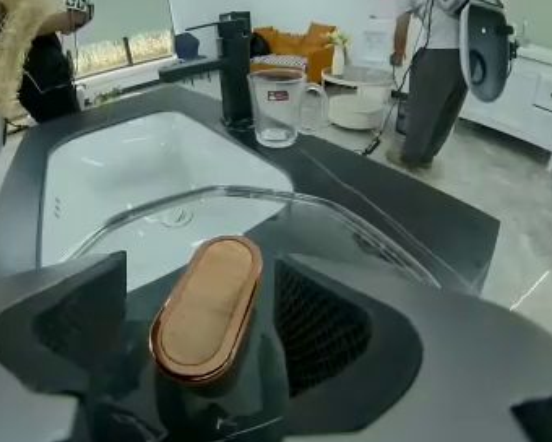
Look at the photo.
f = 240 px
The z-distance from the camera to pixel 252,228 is 0.24 m.
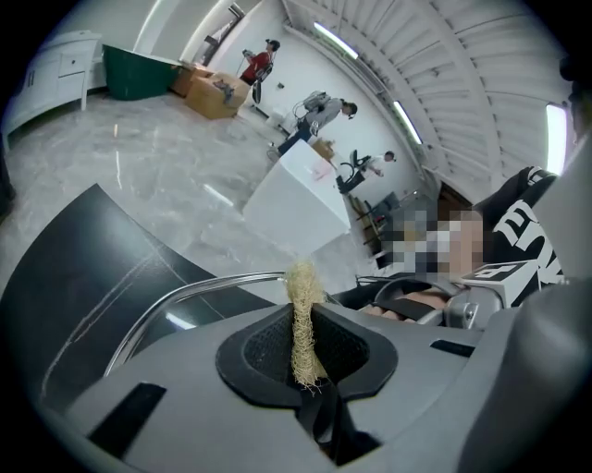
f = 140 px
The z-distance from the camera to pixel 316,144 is 3.63 m.
